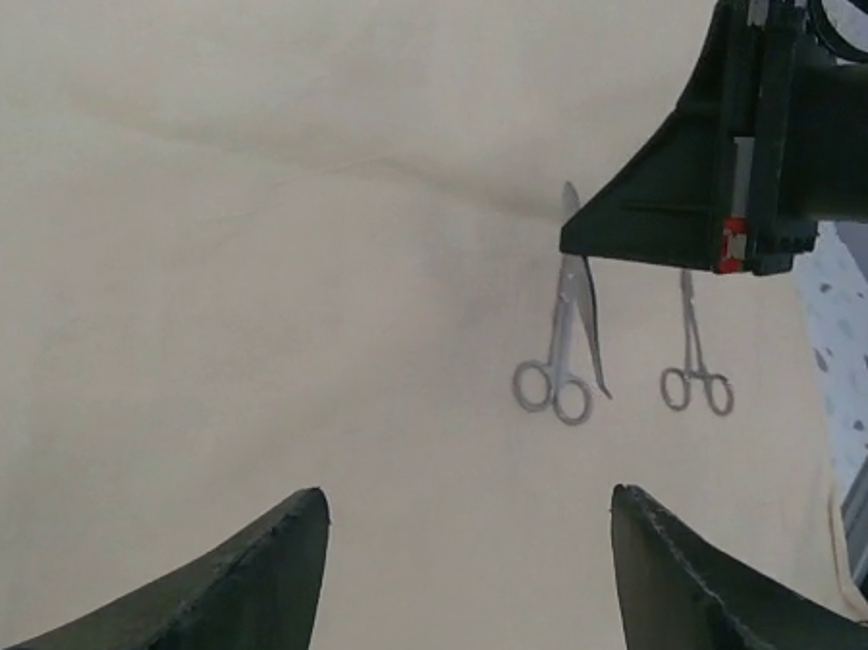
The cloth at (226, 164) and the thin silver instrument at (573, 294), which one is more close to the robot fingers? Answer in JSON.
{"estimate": "cloth"}
